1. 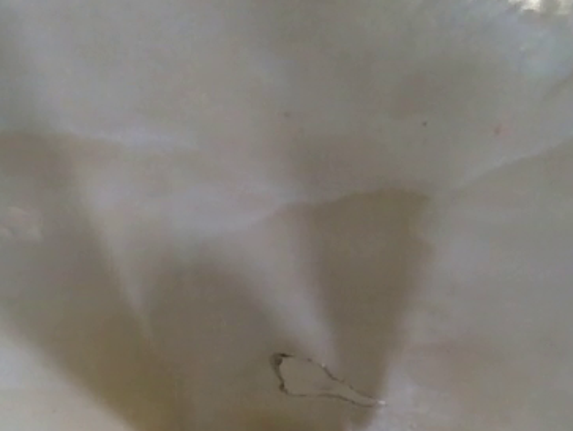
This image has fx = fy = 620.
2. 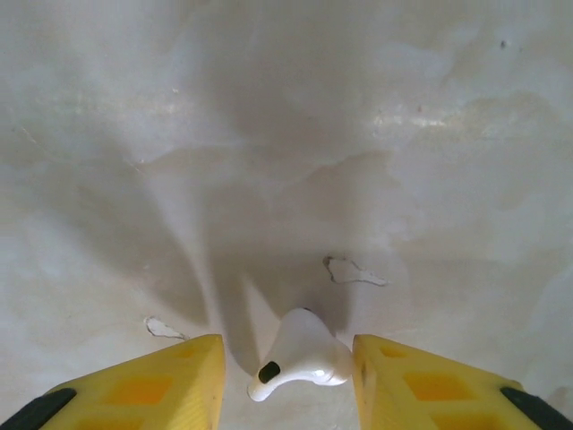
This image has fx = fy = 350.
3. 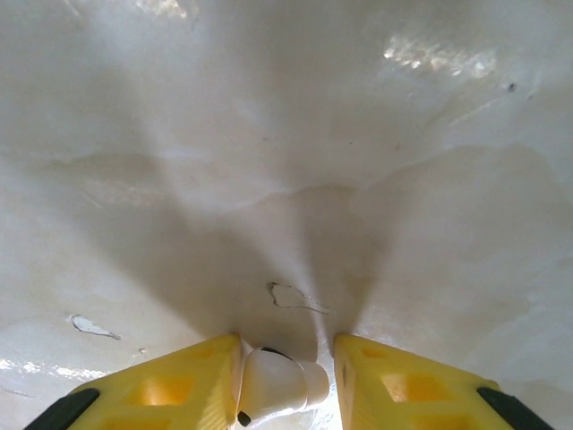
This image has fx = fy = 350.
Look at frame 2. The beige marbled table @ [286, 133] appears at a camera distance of 0.08 m.
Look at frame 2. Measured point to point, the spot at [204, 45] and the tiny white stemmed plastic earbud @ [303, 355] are 0.07 m apart.
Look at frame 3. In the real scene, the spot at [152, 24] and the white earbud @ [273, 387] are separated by 0.08 m, point to point.
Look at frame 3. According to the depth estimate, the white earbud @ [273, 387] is 0.08 m from the camera.
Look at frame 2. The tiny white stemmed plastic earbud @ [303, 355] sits 0.08 m from the camera.
